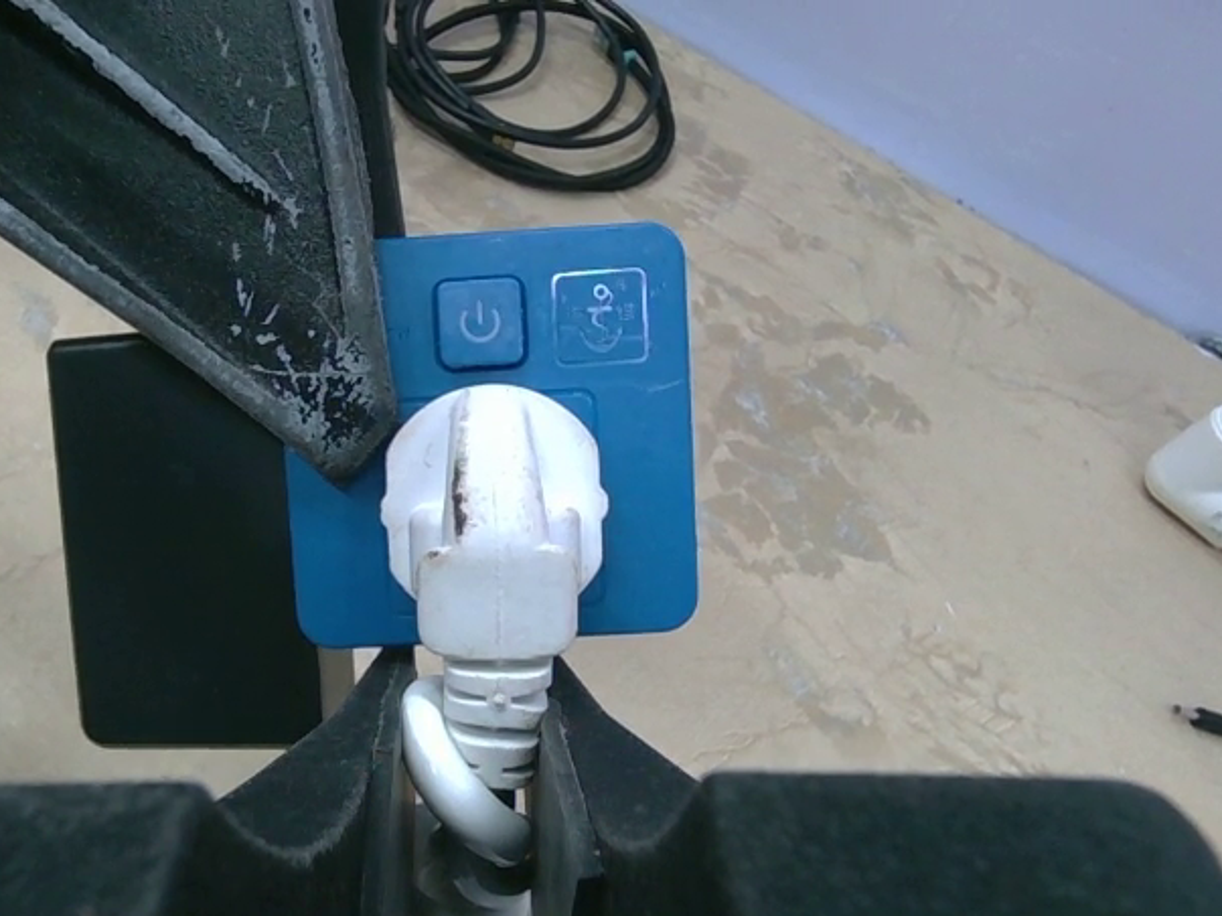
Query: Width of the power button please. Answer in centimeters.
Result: 1.2 cm
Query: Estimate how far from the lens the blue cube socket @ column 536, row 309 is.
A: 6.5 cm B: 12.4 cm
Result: B
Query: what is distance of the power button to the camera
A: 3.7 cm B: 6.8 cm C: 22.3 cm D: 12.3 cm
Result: D
